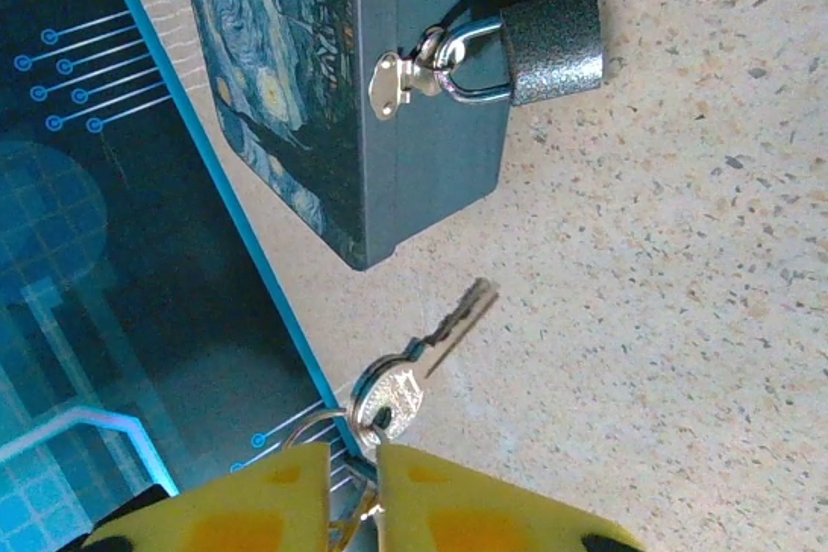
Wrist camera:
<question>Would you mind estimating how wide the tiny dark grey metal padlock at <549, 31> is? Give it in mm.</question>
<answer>30 millimetres.</answer>
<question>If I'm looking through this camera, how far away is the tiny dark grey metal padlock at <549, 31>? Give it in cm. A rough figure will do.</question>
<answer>18 centimetres.</answer>
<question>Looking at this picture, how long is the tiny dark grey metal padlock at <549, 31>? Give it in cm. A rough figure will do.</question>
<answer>5 centimetres.</answer>
